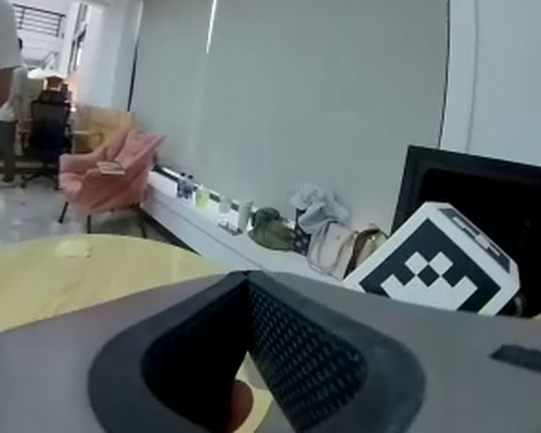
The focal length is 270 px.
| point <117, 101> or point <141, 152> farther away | point <117, 101> |
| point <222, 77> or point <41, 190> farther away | point <41, 190> |
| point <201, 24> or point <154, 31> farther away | point <154, 31> |
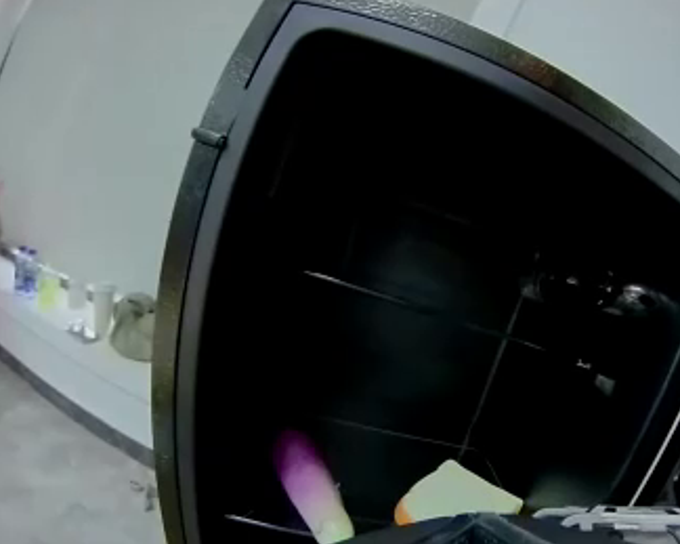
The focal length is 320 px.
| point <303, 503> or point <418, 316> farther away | point <418, 316> |
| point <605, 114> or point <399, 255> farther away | point <399, 255> |
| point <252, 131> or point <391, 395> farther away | point <391, 395> |
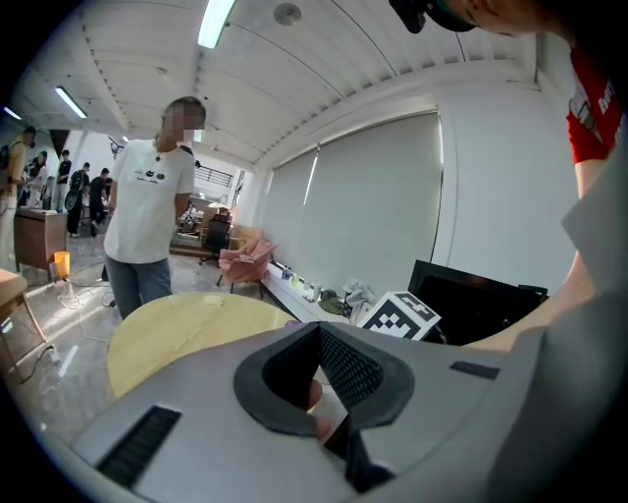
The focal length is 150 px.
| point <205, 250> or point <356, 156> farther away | point <205, 250> |
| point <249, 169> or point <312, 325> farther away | point <249, 169> |
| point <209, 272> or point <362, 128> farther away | point <209, 272> |
